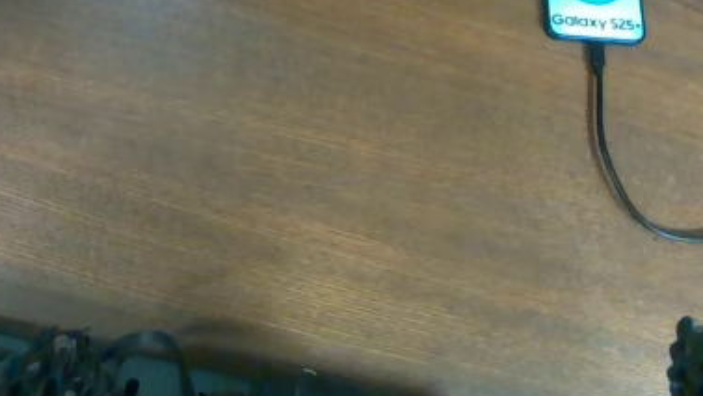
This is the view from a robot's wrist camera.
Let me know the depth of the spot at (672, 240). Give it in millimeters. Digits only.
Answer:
401
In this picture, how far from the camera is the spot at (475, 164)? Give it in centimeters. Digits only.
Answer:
39.8
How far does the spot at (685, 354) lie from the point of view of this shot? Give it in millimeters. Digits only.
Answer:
90
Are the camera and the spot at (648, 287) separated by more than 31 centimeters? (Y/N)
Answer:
Y
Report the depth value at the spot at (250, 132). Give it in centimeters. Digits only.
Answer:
38.8
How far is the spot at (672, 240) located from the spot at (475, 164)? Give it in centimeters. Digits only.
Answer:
14.7
